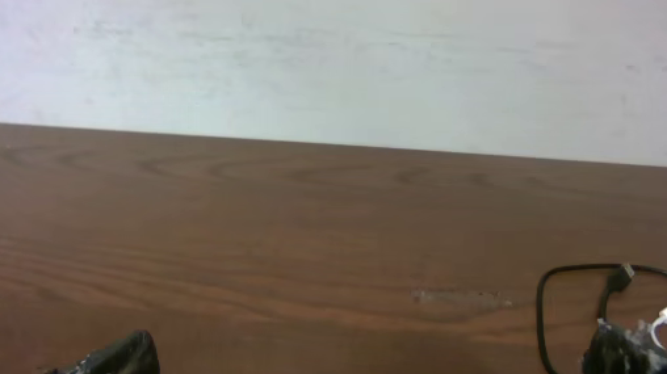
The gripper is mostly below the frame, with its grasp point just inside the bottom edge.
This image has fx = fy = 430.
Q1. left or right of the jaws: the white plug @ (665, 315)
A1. Right, as far as I can tell.

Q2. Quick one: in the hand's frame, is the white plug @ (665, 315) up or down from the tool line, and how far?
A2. Move 5.7 inches down.

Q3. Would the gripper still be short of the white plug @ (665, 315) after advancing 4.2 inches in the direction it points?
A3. Yes.

